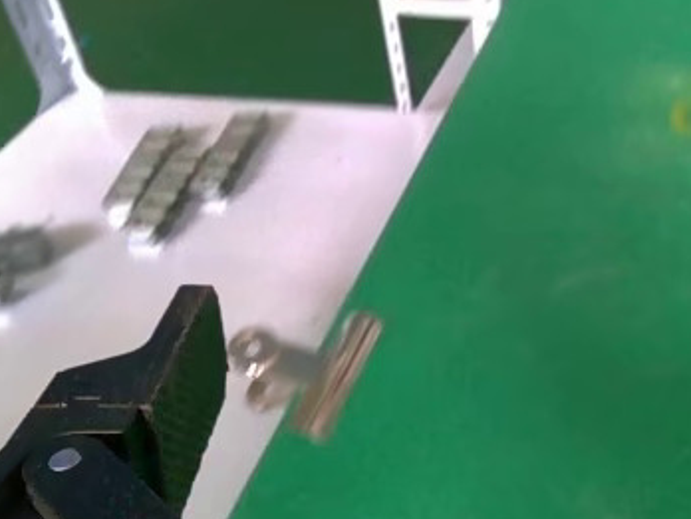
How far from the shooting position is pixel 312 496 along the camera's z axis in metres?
0.375

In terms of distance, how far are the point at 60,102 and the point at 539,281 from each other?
2.218 ft

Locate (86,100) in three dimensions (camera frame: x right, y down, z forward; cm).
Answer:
(-27.3, -17.0, 95.1)

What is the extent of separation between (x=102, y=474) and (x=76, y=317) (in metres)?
0.604

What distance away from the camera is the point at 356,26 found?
2.431 meters

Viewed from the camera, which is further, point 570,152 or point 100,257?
point 100,257

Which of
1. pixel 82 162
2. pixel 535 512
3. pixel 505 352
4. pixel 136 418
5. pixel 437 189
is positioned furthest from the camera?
pixel 82 162

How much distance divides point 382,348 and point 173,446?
0.990 ft

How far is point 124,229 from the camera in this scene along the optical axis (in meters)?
0.739

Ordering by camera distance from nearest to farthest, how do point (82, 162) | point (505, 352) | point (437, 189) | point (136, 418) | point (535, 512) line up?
point (136, 418) < point (535, 512) < point (505, 352) < point (437, 189) < point (82, 162)

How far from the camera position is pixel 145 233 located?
72.5 centimetres

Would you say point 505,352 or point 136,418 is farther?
point 505,352

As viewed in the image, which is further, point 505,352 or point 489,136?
point 489,136

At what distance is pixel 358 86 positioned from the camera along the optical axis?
2199mm

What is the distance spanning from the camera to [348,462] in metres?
0.385

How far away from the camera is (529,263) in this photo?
455mm

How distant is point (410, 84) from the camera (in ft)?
6.414

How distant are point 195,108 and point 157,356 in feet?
2.574

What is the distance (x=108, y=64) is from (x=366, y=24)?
2.407ft

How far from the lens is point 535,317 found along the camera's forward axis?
42.6 cm

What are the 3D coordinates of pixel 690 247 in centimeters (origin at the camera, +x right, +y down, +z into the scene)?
(18.3, -0.6, 44.3)

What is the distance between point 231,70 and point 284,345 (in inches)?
79.51

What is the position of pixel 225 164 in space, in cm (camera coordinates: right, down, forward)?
(-10.4, -8.4, 77.9)
